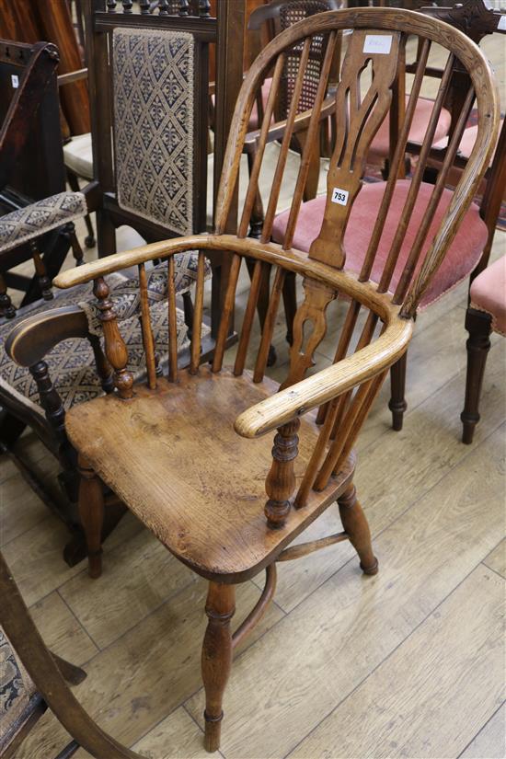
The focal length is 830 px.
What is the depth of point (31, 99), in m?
1.85
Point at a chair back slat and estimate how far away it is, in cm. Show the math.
Location: (395, 163)
Opposite edges: (363, 281), (428, 40)
Span in the image = √((428 − 363)² + (281 − 40)²) = 250 px
Physical span ≈ 41.6 cm
Distance from the camera = focal length × physical span ÷ span in the image = 830 × 41.6 ÷ 250 = 138.1 cm
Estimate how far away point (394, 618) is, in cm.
169.2
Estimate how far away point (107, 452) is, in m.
1.44
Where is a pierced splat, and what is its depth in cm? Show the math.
Location: (355, 132)
Opposite edges: (326, 261), (379, 33)
Span in the image = √((379 − 326)² + (261 − 33)²) = 234 px
Physical span ≈ 40.4 cm
Distance from the camera = focal length × physical span ÷ span in the image = 830 × 40.4 ÷ 234 = 143.3 cm
